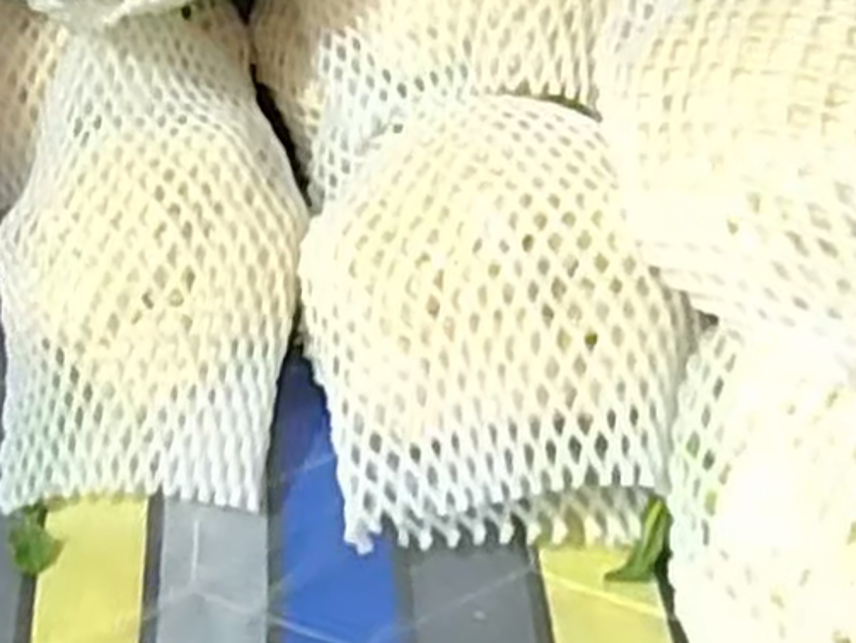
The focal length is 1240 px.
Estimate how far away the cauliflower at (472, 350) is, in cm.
58.2
